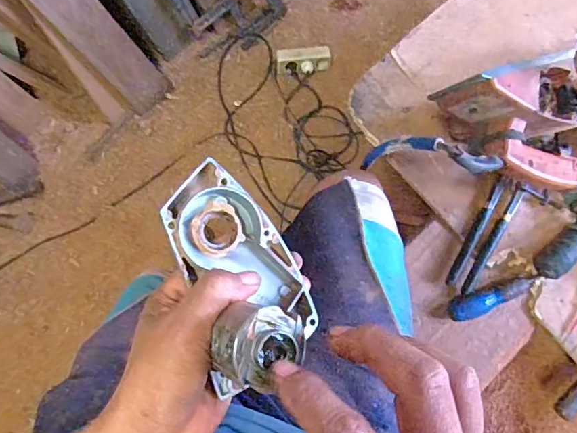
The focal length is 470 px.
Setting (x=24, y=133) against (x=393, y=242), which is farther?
(x=24, y=133)

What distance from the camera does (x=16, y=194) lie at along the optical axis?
4.182 ft

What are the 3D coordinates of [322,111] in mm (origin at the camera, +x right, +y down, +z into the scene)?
(95, -296, 1322)

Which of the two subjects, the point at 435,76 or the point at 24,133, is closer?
the point at 435,76

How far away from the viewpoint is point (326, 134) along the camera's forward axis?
131.8 cm

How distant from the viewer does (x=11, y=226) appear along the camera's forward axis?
4.139ft

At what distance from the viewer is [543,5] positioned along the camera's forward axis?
0.656m

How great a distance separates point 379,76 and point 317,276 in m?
0.295

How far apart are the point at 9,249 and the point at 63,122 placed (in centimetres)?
38.0

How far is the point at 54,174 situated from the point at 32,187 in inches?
2.83

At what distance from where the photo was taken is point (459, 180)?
0.605 meters

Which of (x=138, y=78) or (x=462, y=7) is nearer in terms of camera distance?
(x=462, y=7)

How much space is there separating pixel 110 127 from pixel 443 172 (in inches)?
38.17

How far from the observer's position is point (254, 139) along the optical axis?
1.324m

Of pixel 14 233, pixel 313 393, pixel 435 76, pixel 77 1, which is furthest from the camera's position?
pixel 14 233

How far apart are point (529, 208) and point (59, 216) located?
1.147 meters

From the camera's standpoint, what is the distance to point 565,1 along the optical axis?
66.0 centimetres

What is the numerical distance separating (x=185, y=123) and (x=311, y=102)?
0.357 meters

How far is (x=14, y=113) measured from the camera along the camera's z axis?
1270mm

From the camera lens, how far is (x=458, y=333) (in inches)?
23.32

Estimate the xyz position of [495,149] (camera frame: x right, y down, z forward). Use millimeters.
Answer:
(222, -72, 498)

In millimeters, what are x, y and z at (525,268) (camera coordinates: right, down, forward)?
(309, 67, 605)

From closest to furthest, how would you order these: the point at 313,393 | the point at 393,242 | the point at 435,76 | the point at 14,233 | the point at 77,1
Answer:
the point at 313,393 < the point at 393,242 < the point at 435,76 < the point at 77,1 < the point at 14,233
